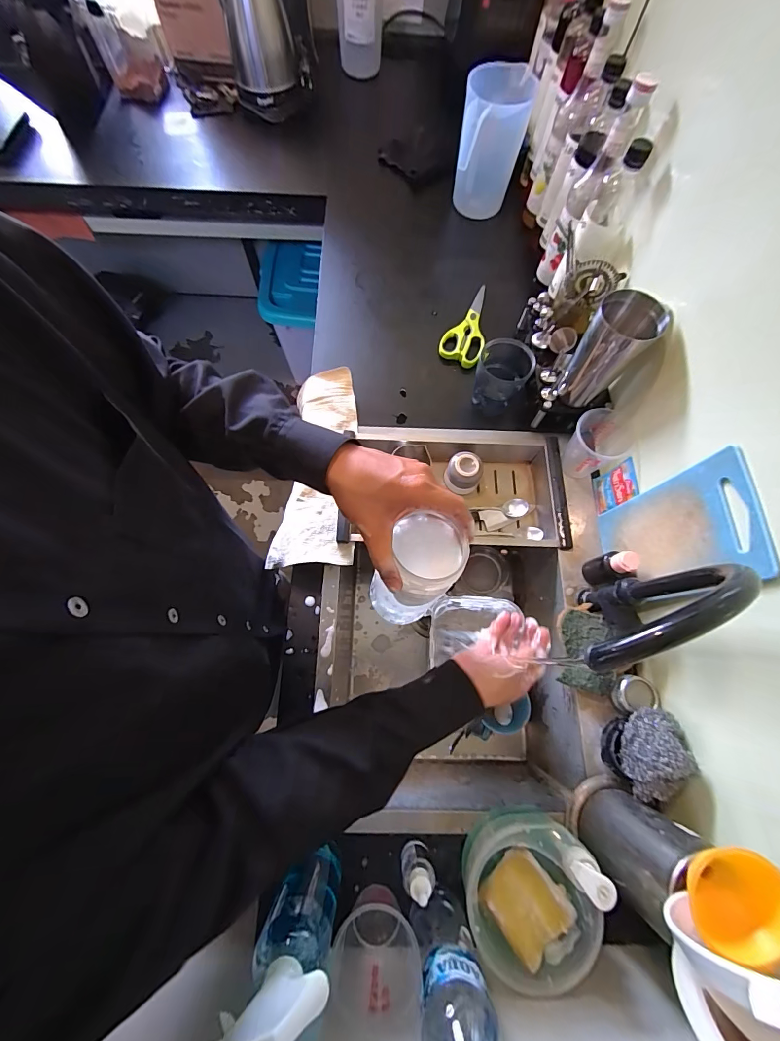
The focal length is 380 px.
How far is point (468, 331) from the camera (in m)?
0.745
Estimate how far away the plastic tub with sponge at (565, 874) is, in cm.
43.0
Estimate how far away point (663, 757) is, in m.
0.429
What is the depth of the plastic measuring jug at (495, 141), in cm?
79.4
